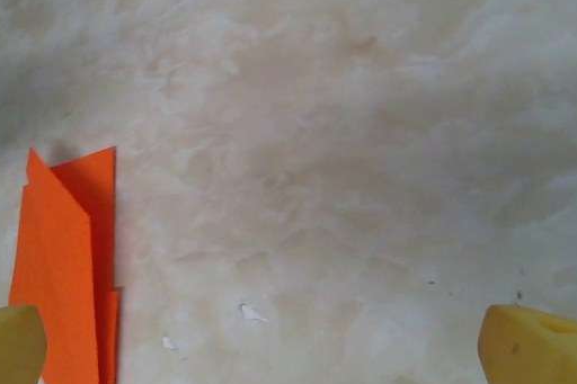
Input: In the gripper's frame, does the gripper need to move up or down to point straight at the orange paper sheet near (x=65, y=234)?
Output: In the end effector's frame, pointing straight at the orange paper sheet near (x=65, y=234) requires the gripper to move down.
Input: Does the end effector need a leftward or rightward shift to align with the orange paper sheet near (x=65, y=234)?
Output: To line up with the orange paper sheet near (x=65, y=234), the gripper must shift left.
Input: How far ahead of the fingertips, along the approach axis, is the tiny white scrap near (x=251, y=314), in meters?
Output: Looking down the gripper's axis, the fingertips are behind the tiny white scrap near (x=251, y=314) by 0.096 meters.
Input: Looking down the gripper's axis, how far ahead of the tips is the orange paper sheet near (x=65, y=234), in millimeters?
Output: Measured along the approach axis, the fingertips are short of the orange paper sheet near (x=65, y=234) by 159 millimeters.
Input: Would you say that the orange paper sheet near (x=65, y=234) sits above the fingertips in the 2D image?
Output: Yes.
